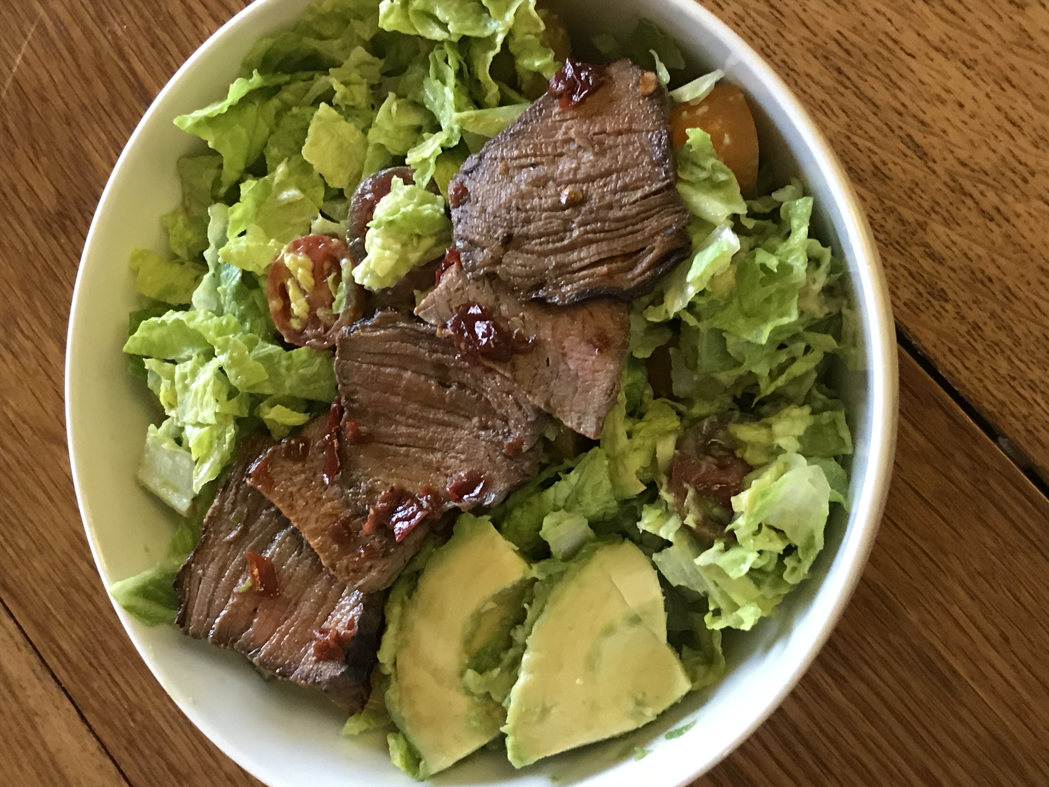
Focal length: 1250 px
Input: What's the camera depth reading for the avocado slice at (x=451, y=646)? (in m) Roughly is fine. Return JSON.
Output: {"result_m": 0.26}
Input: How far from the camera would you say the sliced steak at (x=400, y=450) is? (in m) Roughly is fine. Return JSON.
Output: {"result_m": 0.27}
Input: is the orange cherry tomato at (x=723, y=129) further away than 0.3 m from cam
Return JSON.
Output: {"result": false}
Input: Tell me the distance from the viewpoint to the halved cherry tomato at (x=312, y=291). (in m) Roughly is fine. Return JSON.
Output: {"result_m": 0.28}
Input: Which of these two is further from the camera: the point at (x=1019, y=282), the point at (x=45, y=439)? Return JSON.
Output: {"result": "point at (x=45, y=439)"}
